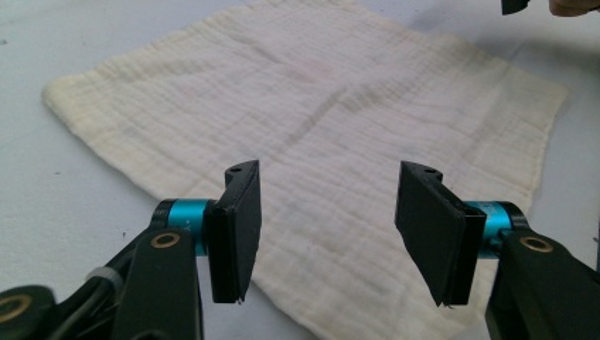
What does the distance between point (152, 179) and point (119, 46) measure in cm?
15.1

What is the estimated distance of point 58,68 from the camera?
0.227 m

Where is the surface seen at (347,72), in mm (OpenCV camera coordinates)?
(39, -81, 257)

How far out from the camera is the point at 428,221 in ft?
0.272

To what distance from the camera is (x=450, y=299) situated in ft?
0.242

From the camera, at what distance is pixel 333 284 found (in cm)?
14.5

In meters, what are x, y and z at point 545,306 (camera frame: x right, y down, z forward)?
(0.042, 0.023, 0.052)

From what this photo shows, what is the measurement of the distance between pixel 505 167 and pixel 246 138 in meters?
0.173

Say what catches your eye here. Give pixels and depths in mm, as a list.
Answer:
- cream cloth [340,119]: 219 mm

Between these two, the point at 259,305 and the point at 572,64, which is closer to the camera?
the point at 259,305

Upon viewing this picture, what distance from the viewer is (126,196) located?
0.164 m

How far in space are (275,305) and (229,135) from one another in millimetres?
110

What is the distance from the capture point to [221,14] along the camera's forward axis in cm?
30.2

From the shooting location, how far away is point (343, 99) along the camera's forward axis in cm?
23.4

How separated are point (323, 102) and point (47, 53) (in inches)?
8.64

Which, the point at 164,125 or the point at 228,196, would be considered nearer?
the point at 228,196

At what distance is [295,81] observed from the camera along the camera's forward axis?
0.243 meters

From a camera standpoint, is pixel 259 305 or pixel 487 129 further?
pixel 487 129
